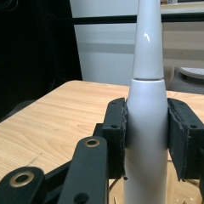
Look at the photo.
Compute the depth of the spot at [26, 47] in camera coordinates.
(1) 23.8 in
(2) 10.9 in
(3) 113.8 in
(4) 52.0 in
(4)
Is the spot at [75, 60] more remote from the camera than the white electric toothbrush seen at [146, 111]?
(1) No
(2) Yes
(2)
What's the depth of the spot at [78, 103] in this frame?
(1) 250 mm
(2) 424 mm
(2)
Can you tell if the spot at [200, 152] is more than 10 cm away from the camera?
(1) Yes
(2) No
(2)
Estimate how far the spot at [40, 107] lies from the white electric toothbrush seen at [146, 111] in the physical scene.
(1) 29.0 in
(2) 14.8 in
(2)
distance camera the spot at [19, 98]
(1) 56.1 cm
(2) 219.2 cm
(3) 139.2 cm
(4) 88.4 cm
(3)
